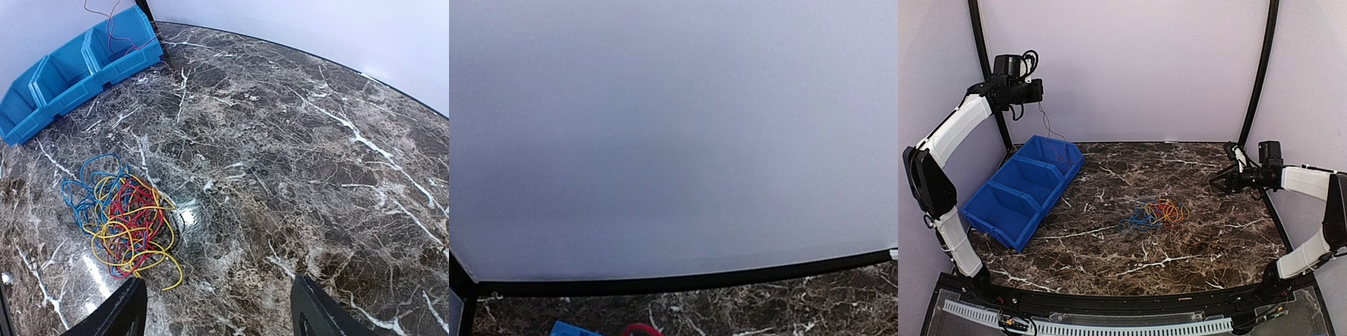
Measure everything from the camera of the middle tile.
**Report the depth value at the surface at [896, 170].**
roughly 42.0 centimeters

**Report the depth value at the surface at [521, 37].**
roughly 25.4 centimeters

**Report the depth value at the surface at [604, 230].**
roughly 43.5 centimeters

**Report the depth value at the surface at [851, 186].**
roughly 43.0 centimeters

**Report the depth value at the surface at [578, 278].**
roughly 51.5 centimeters

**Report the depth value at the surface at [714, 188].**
roughly 40.4 centimeters

